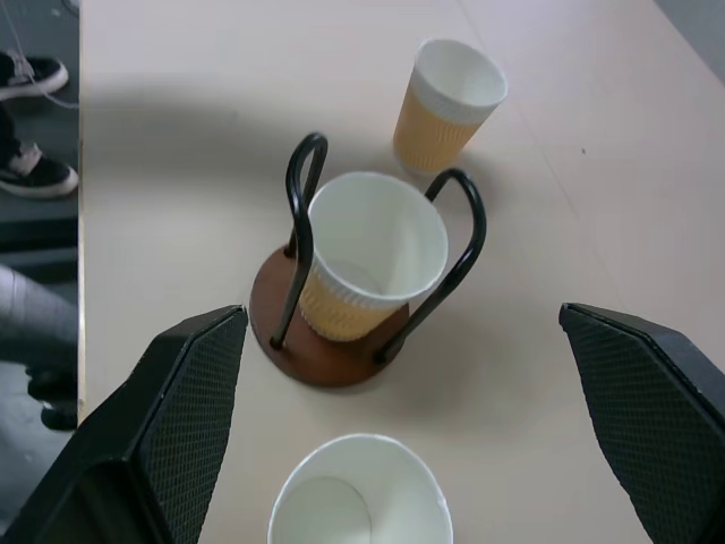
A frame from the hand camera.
The picture puts the point at [547, 226] at a depth of 0.393m.
Between the point at [97, 359] and the point at [176, 69], the one closer to the camera is the point at [97, 359].
Seen from the camera, of the point at [640, 373] and the point at [463, 31] the further one is the point at [463, 31].
In this image, the depth of the point at [391, 121] is roughly 0.402m.
